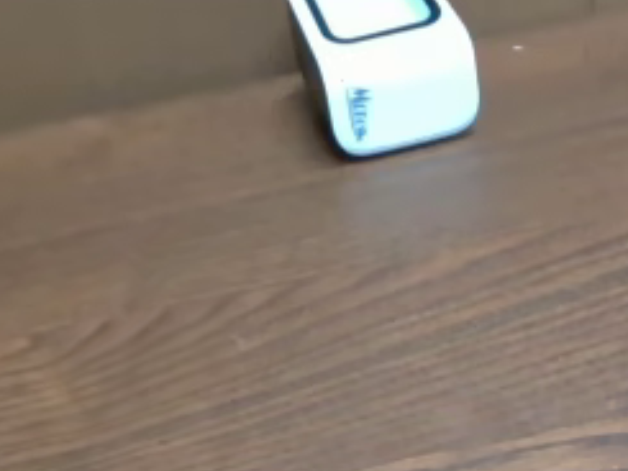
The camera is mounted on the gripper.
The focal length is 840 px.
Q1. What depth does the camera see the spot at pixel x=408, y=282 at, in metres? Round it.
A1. 0.40

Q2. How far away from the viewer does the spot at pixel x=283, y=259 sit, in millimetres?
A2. 424

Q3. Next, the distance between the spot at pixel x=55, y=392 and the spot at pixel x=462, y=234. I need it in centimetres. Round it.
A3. 21

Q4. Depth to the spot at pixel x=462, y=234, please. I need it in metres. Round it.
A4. 0.42

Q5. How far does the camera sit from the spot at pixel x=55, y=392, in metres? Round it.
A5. 0.36

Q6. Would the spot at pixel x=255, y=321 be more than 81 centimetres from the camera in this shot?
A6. nope

